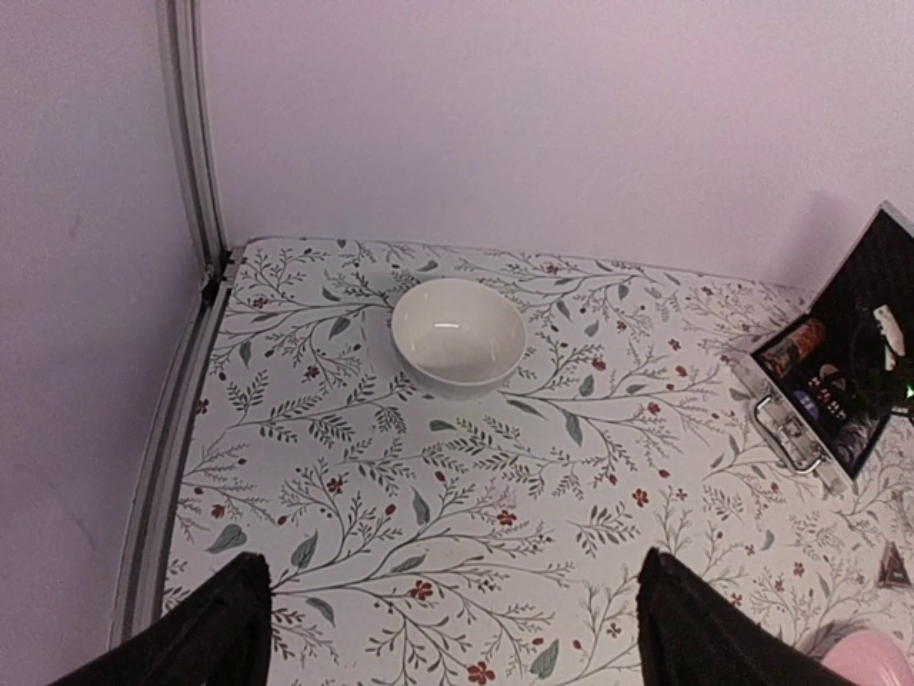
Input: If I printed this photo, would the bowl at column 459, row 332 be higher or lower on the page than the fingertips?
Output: higher
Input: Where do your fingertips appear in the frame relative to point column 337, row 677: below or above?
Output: above
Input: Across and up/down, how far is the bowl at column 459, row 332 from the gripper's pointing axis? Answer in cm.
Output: right 0.4, down 10.4
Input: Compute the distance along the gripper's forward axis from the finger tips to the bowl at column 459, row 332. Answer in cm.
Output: 34.9
